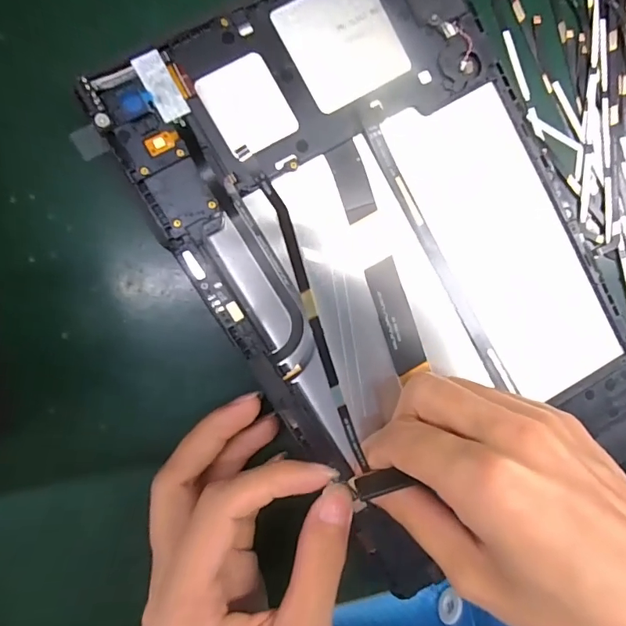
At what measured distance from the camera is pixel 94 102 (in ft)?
0.591

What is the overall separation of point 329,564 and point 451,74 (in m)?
0.198

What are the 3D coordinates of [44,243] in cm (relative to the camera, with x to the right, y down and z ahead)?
(-10.8, -2.8, 21.4)

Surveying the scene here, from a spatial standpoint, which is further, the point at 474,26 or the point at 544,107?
the point at 544,107

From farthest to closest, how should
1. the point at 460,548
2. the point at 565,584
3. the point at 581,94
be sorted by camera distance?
the point at 581,94 → the point at 460,548 → the point at 565,584

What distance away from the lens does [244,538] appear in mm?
202

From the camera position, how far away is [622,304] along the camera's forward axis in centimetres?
20.2

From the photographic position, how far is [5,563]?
22.0 centimetres

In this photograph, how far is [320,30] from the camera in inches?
7.12

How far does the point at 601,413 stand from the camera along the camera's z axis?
6.98 inches

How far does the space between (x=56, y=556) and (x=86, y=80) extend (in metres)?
0.205

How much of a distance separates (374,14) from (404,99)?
0.033m

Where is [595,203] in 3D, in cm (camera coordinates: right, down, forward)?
(13.9, -5.4, 20.0)

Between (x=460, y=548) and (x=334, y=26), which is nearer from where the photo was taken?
(x=460, y=548)

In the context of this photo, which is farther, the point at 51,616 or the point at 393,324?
the point at 51,616

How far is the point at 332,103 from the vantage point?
180 mm

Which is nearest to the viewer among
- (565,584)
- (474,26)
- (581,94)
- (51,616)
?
(565,584)

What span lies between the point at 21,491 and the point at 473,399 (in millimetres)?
192

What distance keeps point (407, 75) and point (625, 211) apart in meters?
0.124

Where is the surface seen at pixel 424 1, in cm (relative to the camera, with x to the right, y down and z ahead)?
(4.5, -12.1, 17.6)

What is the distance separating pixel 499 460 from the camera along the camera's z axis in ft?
0.398

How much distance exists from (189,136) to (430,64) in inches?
3.85

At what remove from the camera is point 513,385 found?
0.582 ft
